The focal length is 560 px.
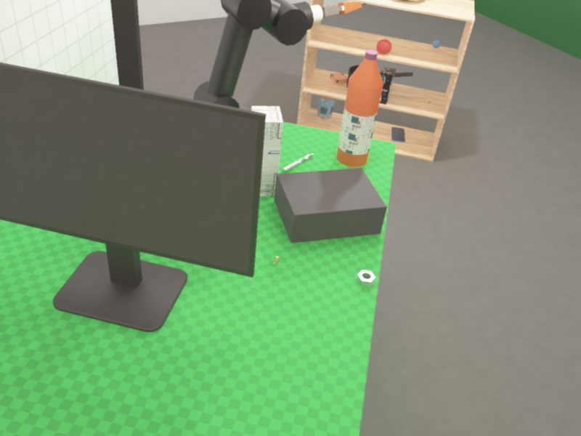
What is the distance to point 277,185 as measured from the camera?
1.337 metres

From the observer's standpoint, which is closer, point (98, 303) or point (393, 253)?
point (98, 303)

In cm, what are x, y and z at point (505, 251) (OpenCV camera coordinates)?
(94.4, 14.5, 245.9)

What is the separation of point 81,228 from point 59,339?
202 millimetres

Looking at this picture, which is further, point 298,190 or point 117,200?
point 298,190

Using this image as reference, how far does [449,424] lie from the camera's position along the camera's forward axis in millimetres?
1752

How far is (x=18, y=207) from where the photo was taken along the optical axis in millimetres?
1028

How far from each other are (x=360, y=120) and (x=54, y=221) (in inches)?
31.22

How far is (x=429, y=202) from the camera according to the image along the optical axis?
269.8cm

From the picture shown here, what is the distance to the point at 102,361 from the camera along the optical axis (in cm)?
97.4

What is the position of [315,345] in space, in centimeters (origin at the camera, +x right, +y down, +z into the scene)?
(4.7, 23.7, 104.5)

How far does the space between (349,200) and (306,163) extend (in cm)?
29.6

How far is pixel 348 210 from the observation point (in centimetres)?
125.1

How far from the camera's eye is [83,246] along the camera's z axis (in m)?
1.196

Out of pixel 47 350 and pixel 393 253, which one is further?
pixel 393 253

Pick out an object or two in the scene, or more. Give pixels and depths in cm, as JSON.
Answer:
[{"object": "monitor", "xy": [129, 186], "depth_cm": 93.8}, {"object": "nut", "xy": [365, 281], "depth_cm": 117.0}, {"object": "bottle", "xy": [360, 112], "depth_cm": 144.5}]

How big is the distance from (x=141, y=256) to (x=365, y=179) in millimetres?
550

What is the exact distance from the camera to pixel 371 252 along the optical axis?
1269mm
